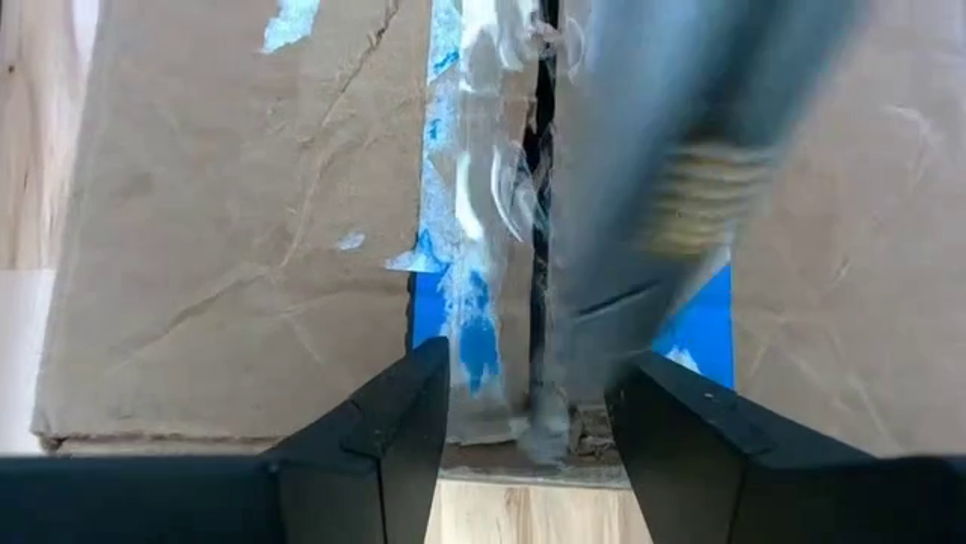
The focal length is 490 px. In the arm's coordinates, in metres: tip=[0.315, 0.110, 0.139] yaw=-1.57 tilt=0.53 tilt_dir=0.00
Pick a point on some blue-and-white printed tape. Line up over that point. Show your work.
Blue-and-white printed tape: at (470, 327)
Going straight down, the gripper lands at: (531, 361)
Gap right in the image: about -0.014 m
Gap up in the image: about 0.007 m
Image right, in the arm's axes = (cos(yaw), sin(yaw)) = (cos(-1.57), sin(-1.57)) = (0.001, -1.000)
Image up, in the arm's axes = (-sin(yaw), cos(yaw)) = (1.000, 0.001)
Move = gap right * image right + gap up * image up = -0.014 * (0.001, -1.000) + 0.007 * (1.000, 0.001) = (0.007, 0.014) m
New position = tip + move = (0.315, 0.110) + (0.007, 0.014) = (0.322, 0.124) m
Length of the move = sqrt(0.007^2 + 0.014^2) = 0.016 m
Lined up before moving (within 0.02 m)? 0.016 < 0.02, so yes
